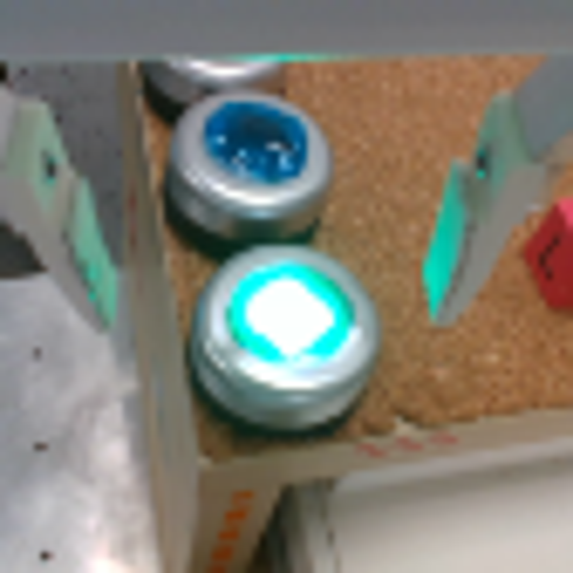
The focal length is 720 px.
<question>How far off is the spot at (214, 405) from whoever took this picture, in cm? Round it.</question>
<answer>27 cm</answer>
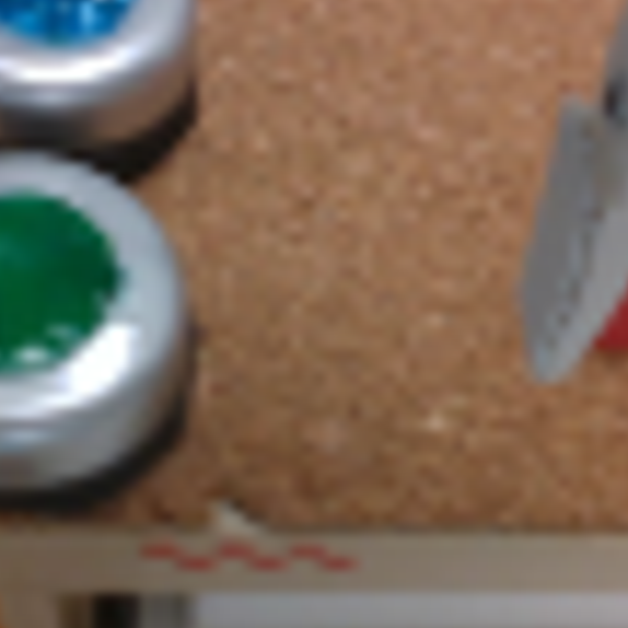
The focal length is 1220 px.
<question>How far off is the spot at (226, 40) from whoever took this picture, in cm? Round it.</question>
<answer>33 cm</answer>
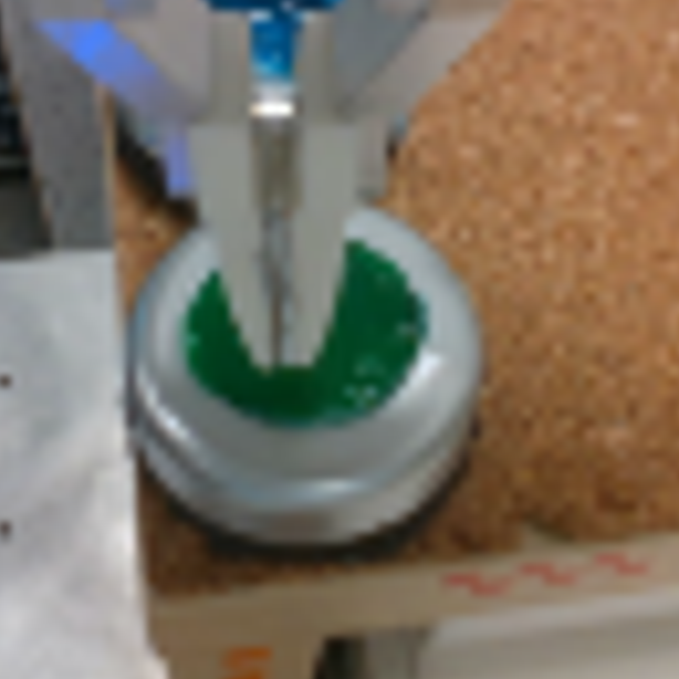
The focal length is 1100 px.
<question>How far off is the spot at (130, 245) from whoever took this picture, in cm? Round it.</question>
<answer>25 cm</answer>
